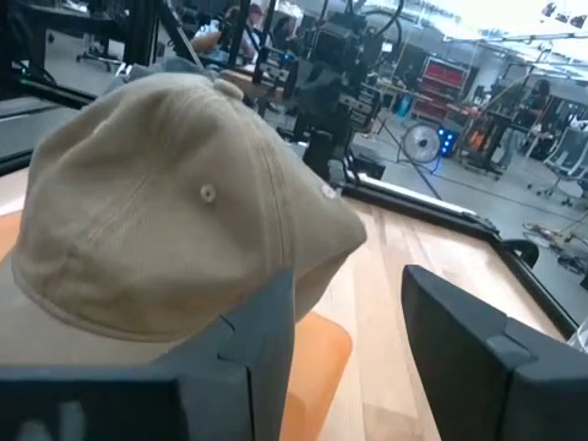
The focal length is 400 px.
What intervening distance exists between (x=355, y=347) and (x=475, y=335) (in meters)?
0.298

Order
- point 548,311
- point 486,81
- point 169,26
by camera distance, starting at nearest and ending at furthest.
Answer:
point 548,311
point 169,26
point 486,81

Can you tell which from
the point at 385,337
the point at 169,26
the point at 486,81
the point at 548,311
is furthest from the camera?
the point at 486,81

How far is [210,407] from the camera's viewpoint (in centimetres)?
4.9

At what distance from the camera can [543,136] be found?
4276mm

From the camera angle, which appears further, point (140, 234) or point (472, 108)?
point (472, 108)

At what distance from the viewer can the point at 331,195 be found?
0.214 metres

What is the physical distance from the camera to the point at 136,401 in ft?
0.116

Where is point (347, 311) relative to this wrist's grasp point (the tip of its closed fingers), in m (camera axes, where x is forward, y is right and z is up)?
(0.283, 0.039, -0.071)

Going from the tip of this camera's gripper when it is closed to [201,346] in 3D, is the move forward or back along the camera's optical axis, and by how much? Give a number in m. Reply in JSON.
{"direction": "back", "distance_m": 0.043}

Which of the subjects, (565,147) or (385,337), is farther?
(565,147)

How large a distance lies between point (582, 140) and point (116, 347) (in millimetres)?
5078

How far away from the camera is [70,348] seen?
177 millimetres

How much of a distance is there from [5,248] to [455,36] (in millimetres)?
4545

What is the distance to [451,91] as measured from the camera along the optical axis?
4137mm

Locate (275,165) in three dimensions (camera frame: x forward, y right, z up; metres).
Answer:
(0.195, -0.009, 0.027)

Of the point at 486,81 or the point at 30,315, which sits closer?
the point at 30,315

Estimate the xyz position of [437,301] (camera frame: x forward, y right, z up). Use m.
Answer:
(0.081, 0.030, -0.017)

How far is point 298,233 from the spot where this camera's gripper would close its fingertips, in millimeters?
87

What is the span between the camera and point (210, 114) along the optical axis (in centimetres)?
19.4

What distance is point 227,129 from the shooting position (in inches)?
7.55

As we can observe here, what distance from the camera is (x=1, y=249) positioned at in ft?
1.082

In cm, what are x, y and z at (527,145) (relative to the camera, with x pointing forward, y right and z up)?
(435.4, 260.7, 84.2)

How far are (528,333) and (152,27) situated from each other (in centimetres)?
79.1

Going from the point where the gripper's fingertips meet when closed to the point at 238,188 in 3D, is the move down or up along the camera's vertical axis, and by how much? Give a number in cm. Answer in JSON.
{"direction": "up", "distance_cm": 3.3}

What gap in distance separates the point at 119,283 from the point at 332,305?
250 millimetres

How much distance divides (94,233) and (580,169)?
16.632ft
